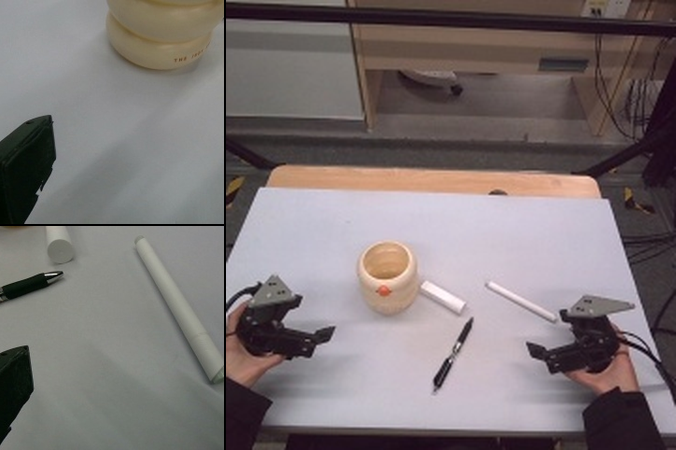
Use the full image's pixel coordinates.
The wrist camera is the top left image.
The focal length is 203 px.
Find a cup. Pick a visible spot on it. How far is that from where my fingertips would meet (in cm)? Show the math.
Where the fingertips would meet: pixel (139, 125), depth ≈ 11.4 cm
Cup: pixel (166, 37), depth ≈ 15.3 cm
Forward = object depth − fingertip depth = 15.3 − 11.4 = 3.9 cm
Right of the fingertips ≈ 2.4 cm
Down from the fingertips ≈ -6.4 cm
Straight-line distance = √(forward² + right² + down²) = √(3.9² + 2.4² + (-6.4)²) = 7.9 cm
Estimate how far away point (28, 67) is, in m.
0.189
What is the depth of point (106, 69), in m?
0.193
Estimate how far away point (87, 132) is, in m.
0.160
